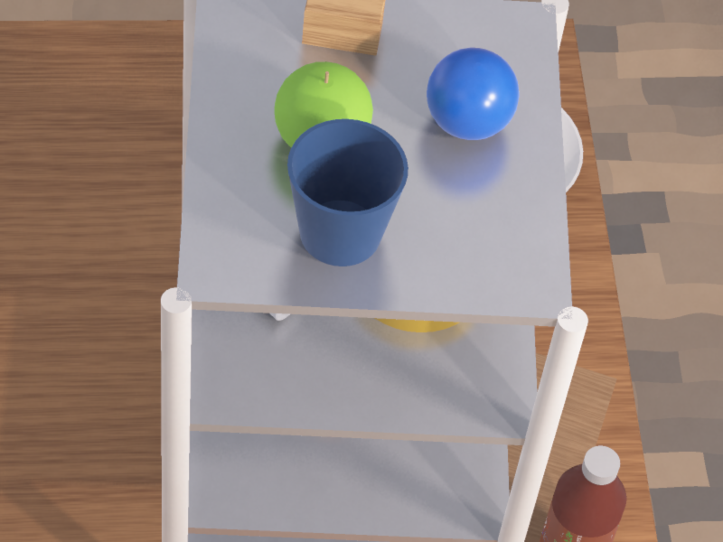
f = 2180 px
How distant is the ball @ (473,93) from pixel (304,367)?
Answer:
Between pixel (304,367) and the ball @ (473,93), the distance is 0.27 m.
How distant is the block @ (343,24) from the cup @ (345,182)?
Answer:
Between the cup @ (345,182) and the block @ (343,24), the distance is 0.14 m.
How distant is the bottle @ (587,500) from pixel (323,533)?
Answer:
Between pixel (323,533) and the bottle @ (587,500), the distance is 0.23 m.
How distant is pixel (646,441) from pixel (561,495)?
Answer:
Between pixel (561,495) and pixel (646,441), the distance is 0.94 m.
